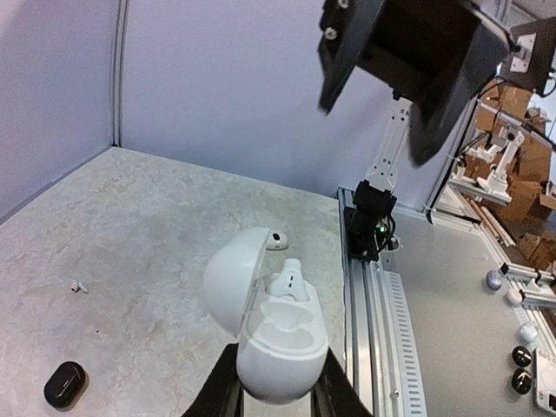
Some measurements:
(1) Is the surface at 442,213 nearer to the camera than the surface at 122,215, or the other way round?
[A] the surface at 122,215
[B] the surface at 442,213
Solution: A
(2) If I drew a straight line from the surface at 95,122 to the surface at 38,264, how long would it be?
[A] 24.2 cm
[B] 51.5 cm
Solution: B
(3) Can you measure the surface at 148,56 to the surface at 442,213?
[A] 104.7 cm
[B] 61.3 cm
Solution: A
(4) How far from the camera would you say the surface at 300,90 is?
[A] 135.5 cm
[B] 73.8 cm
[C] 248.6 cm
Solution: B
